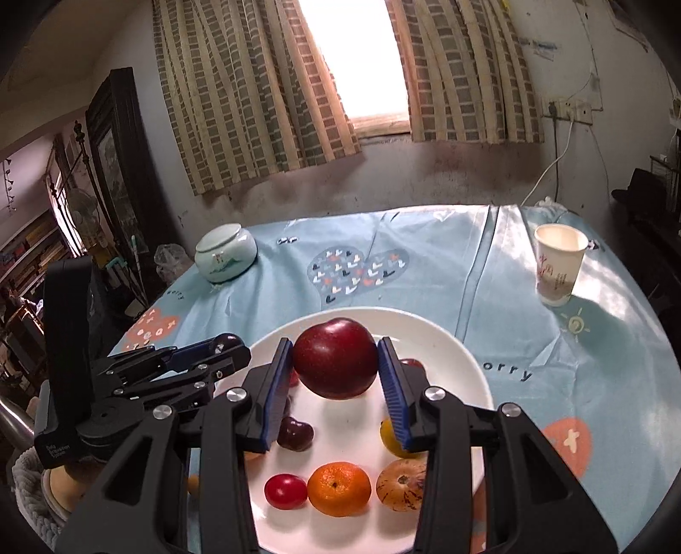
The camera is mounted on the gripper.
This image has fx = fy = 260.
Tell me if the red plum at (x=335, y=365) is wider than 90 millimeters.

No.

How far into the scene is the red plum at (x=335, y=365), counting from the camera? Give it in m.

Roughly 0.105 meters.

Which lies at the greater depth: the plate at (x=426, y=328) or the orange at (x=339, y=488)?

The plate is further.

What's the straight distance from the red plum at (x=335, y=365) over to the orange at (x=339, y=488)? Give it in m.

Around 0.105 meters, point to point.

